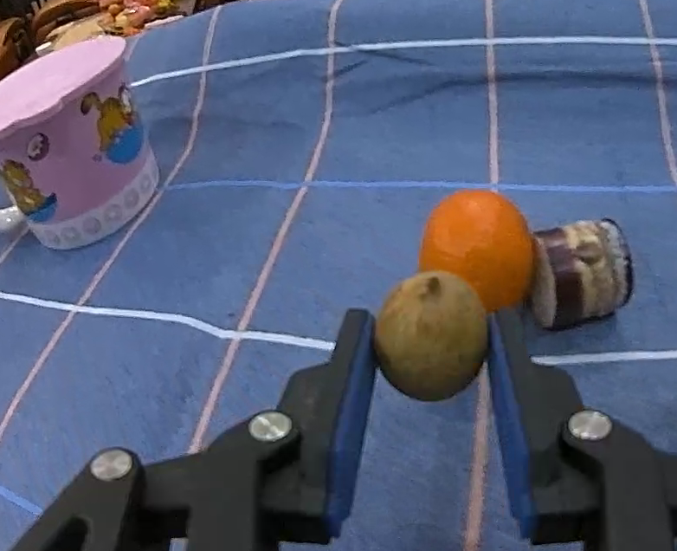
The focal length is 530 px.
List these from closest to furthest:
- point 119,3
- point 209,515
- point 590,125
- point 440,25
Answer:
point 209,515 → point 590,125 → point 440,25 → point 119,3

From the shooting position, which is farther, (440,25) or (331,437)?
(440,25)

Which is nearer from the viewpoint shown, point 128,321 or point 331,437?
point 331,437

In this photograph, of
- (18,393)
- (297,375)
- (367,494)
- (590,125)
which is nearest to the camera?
(297,375)

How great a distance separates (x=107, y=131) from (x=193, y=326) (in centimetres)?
11.0

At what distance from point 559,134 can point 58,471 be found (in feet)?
0.87

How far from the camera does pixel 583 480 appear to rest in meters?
0.07

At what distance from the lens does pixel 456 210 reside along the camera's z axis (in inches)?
6.55

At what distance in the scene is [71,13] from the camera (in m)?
2.62

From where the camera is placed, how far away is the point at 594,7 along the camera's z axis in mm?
238

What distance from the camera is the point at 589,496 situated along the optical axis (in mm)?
67

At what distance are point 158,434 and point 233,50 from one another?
23.7 centimetres

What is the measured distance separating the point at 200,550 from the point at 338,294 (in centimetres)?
14.6

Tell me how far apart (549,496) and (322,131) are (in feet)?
0.79

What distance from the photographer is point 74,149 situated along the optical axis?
22.8 centimetres

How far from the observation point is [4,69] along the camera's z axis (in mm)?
2424

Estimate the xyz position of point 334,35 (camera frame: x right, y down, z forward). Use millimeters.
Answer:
(-5, -136, 282)

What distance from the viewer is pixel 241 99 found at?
304mm

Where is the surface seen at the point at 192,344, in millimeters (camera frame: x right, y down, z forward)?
(-56, 27, 197)

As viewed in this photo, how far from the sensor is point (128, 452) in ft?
0.26

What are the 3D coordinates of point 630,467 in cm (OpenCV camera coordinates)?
(4.1, 3.0, 6.6)

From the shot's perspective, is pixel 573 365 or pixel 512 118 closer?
pixel 573 365

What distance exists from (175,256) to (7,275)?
0.11m
